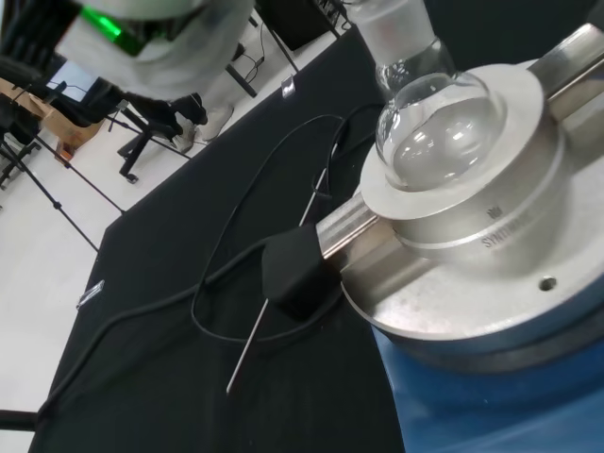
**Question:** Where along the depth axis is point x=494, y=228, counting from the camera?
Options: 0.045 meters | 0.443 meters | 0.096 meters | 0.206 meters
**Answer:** 0.206 meters

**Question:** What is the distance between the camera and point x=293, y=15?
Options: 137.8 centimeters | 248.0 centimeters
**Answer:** 248.0 centimeters

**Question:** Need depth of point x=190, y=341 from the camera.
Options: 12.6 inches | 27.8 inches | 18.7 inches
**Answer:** 18.7 inches

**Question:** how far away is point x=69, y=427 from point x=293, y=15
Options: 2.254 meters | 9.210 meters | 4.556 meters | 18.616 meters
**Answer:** 2.254 meters

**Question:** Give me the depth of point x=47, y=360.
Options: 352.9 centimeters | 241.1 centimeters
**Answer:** 241.1 centimeters

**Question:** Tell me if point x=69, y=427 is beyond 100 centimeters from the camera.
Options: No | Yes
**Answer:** No

